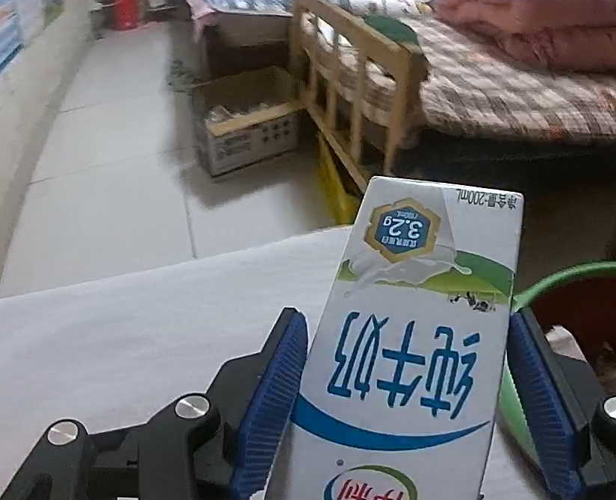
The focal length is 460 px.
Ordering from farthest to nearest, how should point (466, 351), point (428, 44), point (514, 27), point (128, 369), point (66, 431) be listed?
point (428, 44) > point (514, 27) > point (128, 369) > point (466, 351) > point (66, 431)

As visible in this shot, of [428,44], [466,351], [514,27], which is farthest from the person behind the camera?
[428,44]

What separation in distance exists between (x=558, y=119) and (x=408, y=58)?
13.98 inches

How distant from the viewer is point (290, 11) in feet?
4.078

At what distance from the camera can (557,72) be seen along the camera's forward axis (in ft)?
3.086

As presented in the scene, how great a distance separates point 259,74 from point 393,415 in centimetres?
134.4

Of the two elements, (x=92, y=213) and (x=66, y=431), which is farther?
(x=92, y=213)

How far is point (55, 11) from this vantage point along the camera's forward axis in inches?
69.95

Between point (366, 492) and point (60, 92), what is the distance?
2273 millimetres

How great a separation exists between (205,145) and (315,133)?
347mm

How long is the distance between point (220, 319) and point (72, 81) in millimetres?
2239

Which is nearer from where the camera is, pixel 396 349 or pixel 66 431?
pixel 66 431

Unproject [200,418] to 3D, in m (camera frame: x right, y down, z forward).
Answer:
(-0.022, 0.032, 0.083)

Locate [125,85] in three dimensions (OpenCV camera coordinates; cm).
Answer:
(-89.9, -74.1, 197.2)

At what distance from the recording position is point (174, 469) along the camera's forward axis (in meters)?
0.071

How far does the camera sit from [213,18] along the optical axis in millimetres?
1205

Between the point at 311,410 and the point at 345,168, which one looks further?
the point at 345,168

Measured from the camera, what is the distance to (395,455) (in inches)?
3.91

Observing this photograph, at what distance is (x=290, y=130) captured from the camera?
4.416 feet

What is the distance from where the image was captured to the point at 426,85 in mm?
734

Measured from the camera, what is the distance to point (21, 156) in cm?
135.7

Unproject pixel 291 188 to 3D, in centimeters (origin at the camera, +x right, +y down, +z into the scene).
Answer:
(-4.8, -17.1, 128.8)

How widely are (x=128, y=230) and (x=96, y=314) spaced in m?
0.870
